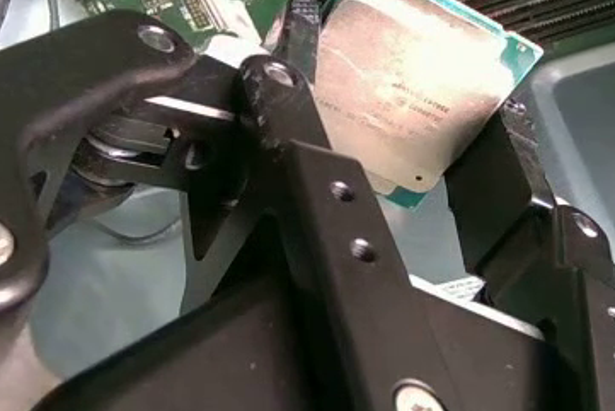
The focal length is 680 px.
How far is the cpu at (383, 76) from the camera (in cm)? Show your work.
True span ≈ 4.0 cm
Edges: (319, 41), (478, 130)
Apparent span = sqrt((478 - 319)^2 + (130 - 41)^2) = 182 px
Distance = focal length * true span / apparent span = 680 * 4.0 / 182 = 14.9 cm
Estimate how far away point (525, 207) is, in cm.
12.4
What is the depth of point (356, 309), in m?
0.071
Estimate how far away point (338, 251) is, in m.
0.078
